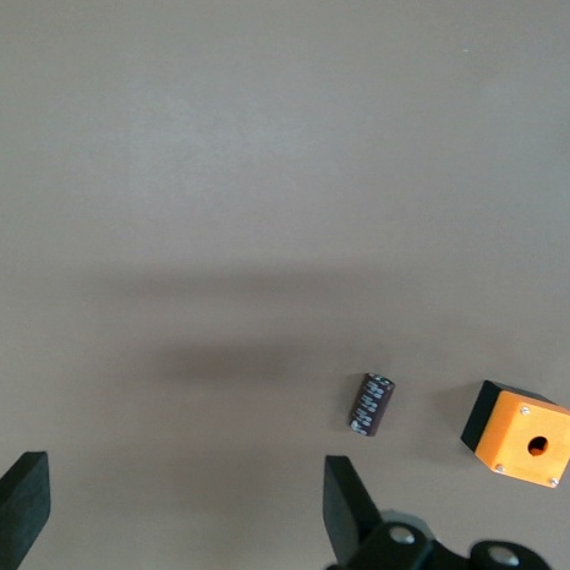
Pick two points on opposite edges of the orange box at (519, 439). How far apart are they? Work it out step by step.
Physical size ~ 8.8 cm
Endpoints: (505, 474), (539, 395)
Apparent size = sqrt((539 - 505)**2 + (474 - 395)**2) = 86 px
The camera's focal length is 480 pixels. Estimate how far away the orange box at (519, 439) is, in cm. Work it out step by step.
Depth = focal length * physical size / apparent size = 480 * 8.8 / 86 = 49.1 cm
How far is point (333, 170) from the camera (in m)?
0.472
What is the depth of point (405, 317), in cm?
50.1
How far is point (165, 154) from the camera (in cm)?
46.8
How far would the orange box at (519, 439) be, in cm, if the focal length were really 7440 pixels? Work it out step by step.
Depth = focal length * physical size / apparent size = 7440 * 8.8 / 86 = 761.3 cm
